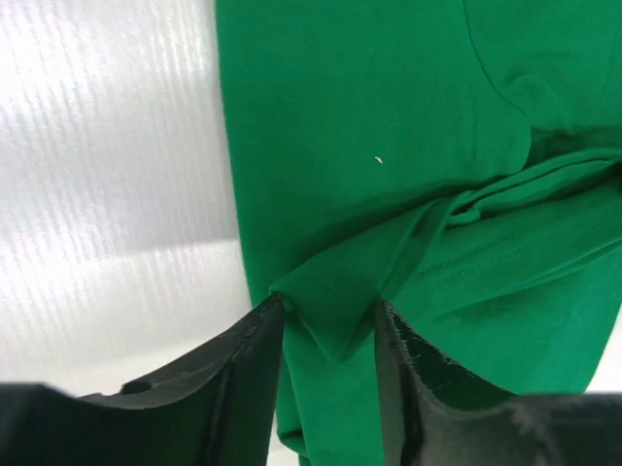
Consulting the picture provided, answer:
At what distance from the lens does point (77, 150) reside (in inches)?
5.61

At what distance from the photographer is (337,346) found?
6.28 inches

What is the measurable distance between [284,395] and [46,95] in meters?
0.148

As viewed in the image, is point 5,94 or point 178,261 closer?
point 5,94

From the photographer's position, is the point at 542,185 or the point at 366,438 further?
the point at 366,438

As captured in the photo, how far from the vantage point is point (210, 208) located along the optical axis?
0.162 metres

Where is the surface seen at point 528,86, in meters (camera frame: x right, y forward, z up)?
(0.085, 0.156, 0.057)

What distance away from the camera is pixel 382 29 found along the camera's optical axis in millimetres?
139

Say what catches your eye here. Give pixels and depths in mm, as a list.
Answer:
- green t-shirt (361, 146): 155 mm

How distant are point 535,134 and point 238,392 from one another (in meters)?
0.154

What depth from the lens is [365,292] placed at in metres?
0.156

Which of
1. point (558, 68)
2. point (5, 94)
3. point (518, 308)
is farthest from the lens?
point (518, 308)

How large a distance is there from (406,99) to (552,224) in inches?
3.24

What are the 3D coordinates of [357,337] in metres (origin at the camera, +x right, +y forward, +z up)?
(0.018, 0.161, -0.041)

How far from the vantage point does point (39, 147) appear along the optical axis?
139 mm

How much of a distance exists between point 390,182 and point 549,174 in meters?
0.070

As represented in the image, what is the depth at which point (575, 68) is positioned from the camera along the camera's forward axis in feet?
0.523

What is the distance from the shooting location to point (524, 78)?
154mm
